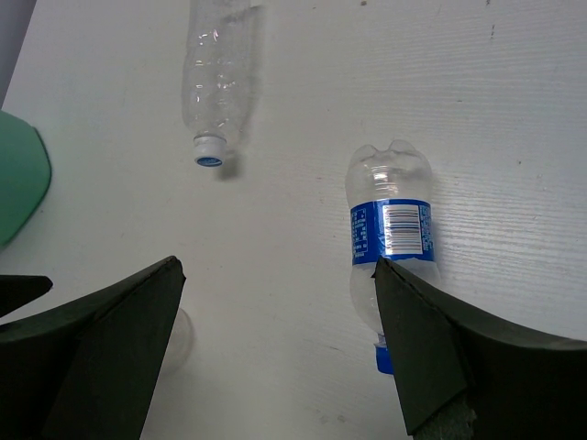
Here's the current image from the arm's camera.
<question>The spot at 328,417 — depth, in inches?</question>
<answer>11.2</answer>
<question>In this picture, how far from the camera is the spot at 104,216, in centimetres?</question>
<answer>47.0</answer>
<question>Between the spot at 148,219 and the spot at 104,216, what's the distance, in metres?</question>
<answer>0.086</answer>
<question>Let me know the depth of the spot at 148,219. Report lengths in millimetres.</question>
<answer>428</answer>
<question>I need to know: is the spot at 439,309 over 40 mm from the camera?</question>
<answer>Yes.</answer>
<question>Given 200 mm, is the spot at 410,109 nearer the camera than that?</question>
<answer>No.</answer>
